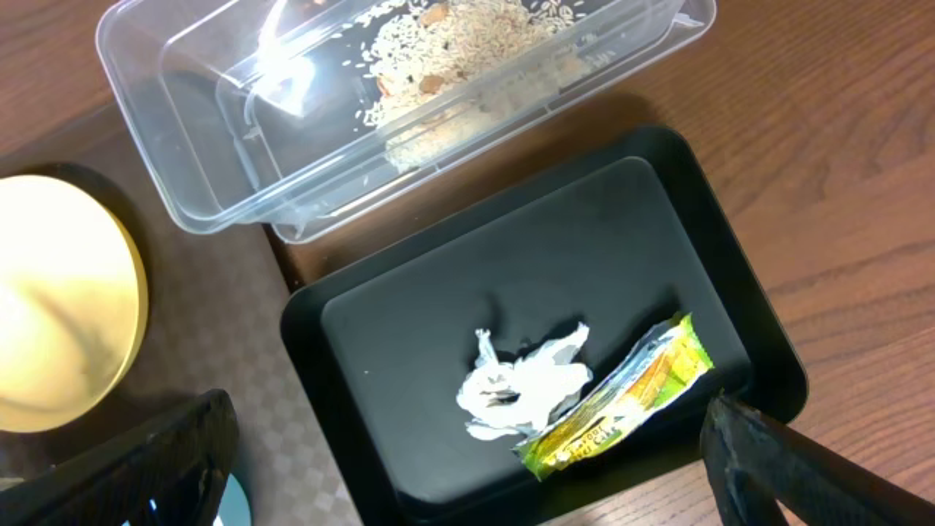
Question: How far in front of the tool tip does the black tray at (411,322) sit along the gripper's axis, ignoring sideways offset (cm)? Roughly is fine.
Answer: about 21 cm

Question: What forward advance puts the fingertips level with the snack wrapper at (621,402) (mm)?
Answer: about 154 mm

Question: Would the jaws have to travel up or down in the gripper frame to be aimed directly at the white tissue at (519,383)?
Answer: down

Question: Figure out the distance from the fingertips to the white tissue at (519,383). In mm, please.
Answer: about 212 mm

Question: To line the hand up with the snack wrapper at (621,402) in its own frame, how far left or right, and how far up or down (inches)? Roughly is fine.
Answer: 4 in right / 5 in down

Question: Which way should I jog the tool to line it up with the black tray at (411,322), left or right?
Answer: left

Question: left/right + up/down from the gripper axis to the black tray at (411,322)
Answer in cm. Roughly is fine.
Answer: 4 cm left / 10 cm down

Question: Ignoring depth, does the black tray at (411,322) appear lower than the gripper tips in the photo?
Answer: no

